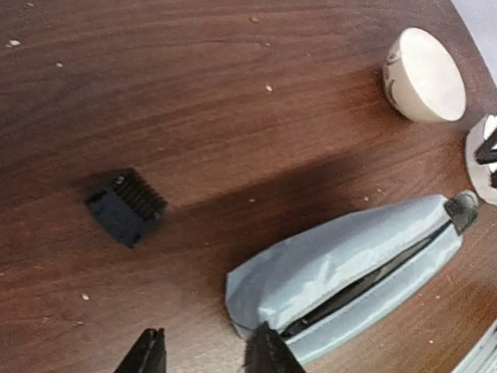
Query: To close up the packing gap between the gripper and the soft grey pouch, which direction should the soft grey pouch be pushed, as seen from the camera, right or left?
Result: left
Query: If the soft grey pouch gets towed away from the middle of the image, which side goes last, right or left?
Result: left
